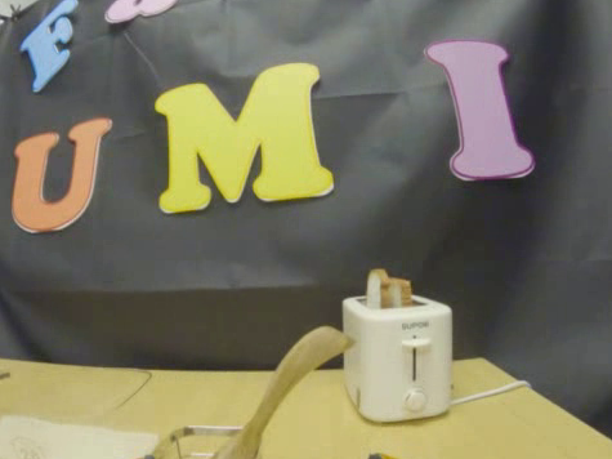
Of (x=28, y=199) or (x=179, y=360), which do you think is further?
(x=28, y=199)

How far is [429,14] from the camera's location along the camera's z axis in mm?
714

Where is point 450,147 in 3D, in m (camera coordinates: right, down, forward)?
(0.243, -0.164, 0.678)

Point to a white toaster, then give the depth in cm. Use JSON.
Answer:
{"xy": [397, 355], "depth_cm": 48.3}

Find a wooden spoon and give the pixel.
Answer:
(284, 374)

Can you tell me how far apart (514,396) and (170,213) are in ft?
2.330

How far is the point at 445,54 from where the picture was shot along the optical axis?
690mm

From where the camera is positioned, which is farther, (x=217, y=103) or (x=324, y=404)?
(x=217, y=103)

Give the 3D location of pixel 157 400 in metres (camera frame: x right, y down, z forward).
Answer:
(-0.231, 0.299, 0.586)

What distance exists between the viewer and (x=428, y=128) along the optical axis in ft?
2.258

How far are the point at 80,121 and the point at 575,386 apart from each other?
1.246 m

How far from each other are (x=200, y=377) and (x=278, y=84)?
645 millimetres

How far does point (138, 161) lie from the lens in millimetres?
840

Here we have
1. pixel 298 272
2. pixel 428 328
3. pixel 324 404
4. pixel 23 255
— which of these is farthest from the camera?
pixel 23 255

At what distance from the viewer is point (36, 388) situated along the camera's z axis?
605 millimetres

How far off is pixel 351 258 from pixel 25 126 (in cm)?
96.8

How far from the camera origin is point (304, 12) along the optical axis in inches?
31.56

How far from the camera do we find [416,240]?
0.695m

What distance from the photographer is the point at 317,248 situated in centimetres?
72.2
